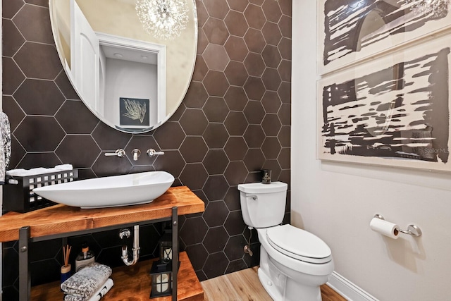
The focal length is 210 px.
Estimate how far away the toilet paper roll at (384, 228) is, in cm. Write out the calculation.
Opposite edges: (369, 222), (399, 233)
True size ≈ 18.6 cm
Size in the image = sqrt((399 - 369)^2 + (233 - 222)^2) = 32 px
Depth = focal length * true size / size in the image = 210 * 18.6 / 32 = 122.1 cm
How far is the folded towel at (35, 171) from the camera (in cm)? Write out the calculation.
Opposite edges: (6, 174), (73, 167)
True size ≈ 35.6 cm
Size in the image = sqrt((73 - 6)^2 + (174 - 167)^2) = 67 px
Depth = focal length * true size / size in the image = 210 * 35.6 / 67 = 111.6 cm
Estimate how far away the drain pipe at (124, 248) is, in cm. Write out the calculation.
Opposite edges: (127, 228), (129, 266)
True size ≈ 23.2 cm
Size in the image = sqrt((129 - 127)^2 + (266 - 228)^2) = 38 px
Depth = focal length * true size / size in the image = 210 * 23.2 / 38 = 128.2 cm
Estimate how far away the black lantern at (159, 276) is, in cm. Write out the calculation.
Opposite edges: (160, 259), (160, 296)
True size ≈ 21.7 cm
Size in the image = 296 - 259 = 37 px
Depth = focal length * true size / size in the image = 210 * 21.7 / 37 = 123.2 cm
